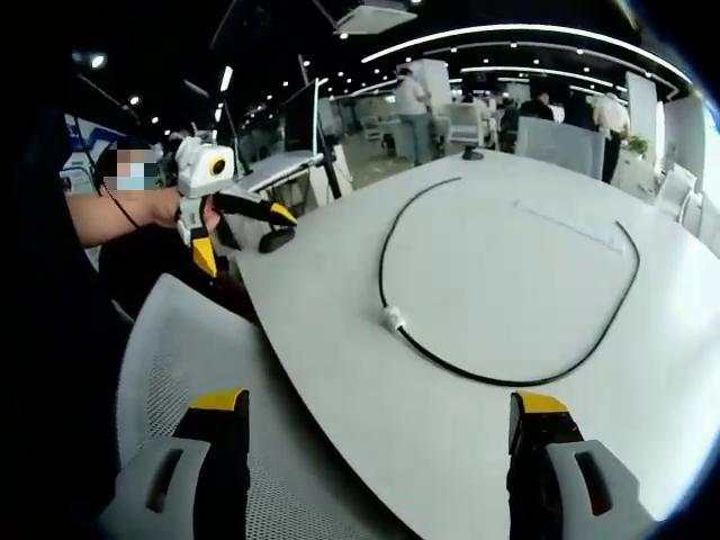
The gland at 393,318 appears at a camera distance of 28.6 cm.
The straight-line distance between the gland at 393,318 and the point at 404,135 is 385.6 cm.
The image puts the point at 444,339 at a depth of 26.4 cm.
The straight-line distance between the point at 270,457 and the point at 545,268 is 45.2 cm.
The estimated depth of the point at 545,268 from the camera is 30.7 cm.
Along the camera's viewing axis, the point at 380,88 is 408.8 cm out.
